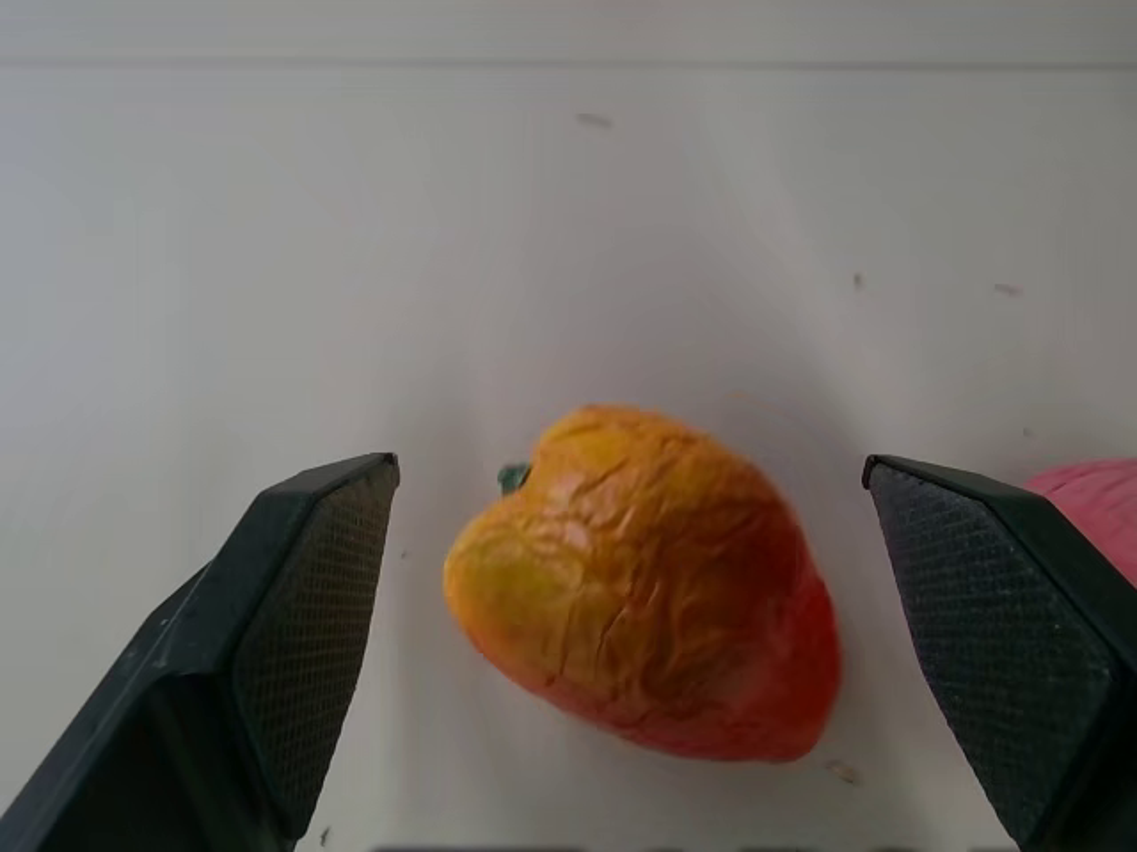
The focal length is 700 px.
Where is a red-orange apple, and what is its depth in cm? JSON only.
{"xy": [647, 604], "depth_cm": 9.7}
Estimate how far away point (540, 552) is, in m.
0.103
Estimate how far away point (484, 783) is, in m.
0.115
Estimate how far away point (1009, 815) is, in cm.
6.9
